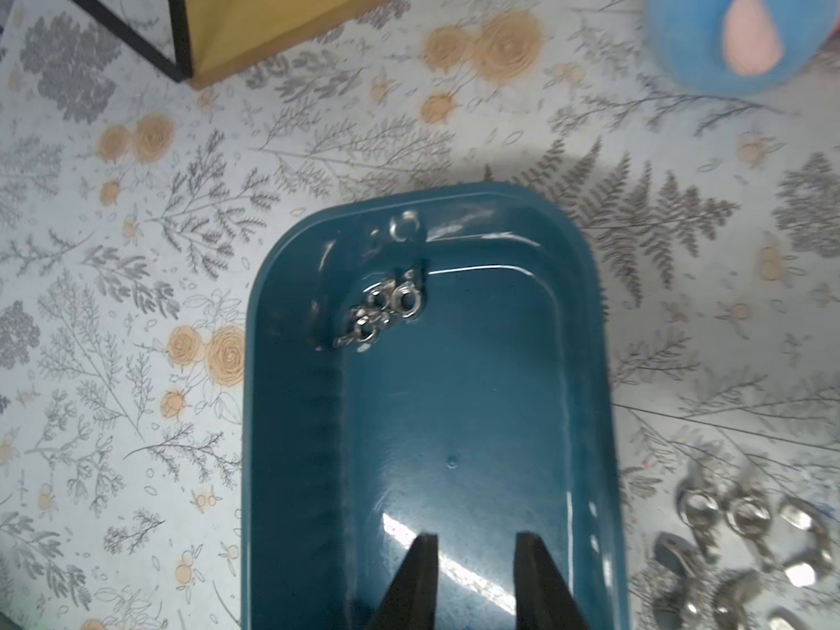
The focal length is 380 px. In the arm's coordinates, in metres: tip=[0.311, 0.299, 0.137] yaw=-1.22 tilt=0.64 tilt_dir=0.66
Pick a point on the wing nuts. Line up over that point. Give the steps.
Wing nuts: at (384, 311)
Going straight down, the gripper lands at: (524, 470)
Offset right in the image: about -0.084 m
Offset up in the image: about 0.085 m
Image right, in the arm's axes = (cos(yaw), sin(yaw)) = (cos(-1.22), sin(-1.22)) = (0.344, -0.939)
Image up, in the arm's axes = (-sin(yaw), cos(yaw)) = (0.939, 0.344)
Move = offset right * image right + offset up * image up = -0.084 * (0.344, -0.939) + 0.085 * (0.939, 0.344) = (0.051, 0.108) m
Goal = tip + move = (0.311, 0.299) + (0.051, 0.108) = (0.362, 0.407) m
Distance to move = sqrt(0.051^2 + 0.108^2) = 0.119 m
Lined up before moving (within 0.02 m)? 0.119 >= 0.02, so no
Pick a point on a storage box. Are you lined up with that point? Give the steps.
Storage box: at (466, 410)
Going straight down, the gripper lands at: (524, 470)
Offset right in the image: about -0.033 m
Offset up in the image: about 0.030 m
Image right, in the arm's axes = (cos(yaw), sin(yaw)) = (cos(-1.22), sin(-1.22)) = (0.344, -0.939)
Image up, in the arm's axes = (-sin(yaw), cos(yaw)) = (0.939, 0.344)
Move = offset right * image right + offset up * image up = -0.033 * (0.344, -0.939) + 0.030 * (0.939, 0.344) = (0.017, 0.041) m
Goal = tip + move = (0.311, 0.299) + (0.017, 0.041) = (0.328, 0.340) m
Distance to move = sqrt(0.017^2 + 0.041^2) = 0.044 m
Lined up (within 0.02 m)? 0.044 >= 0.02, so no
